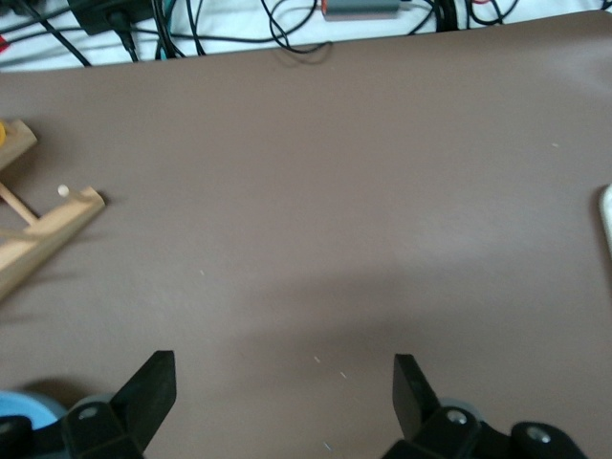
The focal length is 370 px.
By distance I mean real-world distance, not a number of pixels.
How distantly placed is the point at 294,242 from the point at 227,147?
0.129 meters

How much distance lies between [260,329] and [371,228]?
0.533 feet

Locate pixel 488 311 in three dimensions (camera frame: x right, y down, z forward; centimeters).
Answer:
(20.1, 8.7, 41.3)

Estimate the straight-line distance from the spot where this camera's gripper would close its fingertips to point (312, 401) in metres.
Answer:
0.239

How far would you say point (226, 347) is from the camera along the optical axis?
0.376 metres

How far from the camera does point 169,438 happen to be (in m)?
0.357

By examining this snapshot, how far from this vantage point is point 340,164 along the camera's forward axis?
422 mm

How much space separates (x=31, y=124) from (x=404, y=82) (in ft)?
1.381

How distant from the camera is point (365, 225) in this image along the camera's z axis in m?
0.414

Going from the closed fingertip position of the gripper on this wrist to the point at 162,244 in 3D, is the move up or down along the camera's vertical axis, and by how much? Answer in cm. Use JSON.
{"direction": "up", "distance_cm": 5.1}

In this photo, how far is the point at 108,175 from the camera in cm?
39.1

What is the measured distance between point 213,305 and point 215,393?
3.41 inches

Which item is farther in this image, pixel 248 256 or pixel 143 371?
pixel 248 256

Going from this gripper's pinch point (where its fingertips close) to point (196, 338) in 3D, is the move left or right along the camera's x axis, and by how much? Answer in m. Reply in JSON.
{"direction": "left", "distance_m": 0.104}

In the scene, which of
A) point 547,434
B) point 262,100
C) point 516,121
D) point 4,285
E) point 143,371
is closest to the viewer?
point 547,434

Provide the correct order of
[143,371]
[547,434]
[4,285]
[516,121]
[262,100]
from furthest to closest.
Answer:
[516,121] → [262,100] → [4,285] → [143,371] → [547,434]

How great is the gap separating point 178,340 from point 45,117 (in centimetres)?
27.9

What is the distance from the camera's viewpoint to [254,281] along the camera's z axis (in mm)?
390

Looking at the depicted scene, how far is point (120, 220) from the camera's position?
38.5cm

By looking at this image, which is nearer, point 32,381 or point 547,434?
point 547,434

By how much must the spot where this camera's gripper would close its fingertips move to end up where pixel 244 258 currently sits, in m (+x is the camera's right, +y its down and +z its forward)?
(-0.058, -0.036, 0.229)

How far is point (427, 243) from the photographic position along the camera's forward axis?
0.419 metres

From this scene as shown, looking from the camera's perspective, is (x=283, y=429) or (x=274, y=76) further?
(x=274, y=76)

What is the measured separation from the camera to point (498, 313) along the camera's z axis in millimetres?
414

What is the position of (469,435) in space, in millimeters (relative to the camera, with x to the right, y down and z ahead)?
(43, 54, 98)

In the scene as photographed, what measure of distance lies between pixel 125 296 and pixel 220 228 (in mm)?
117

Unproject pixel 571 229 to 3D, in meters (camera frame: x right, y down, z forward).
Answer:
(0.315, -0.006, 0.442)
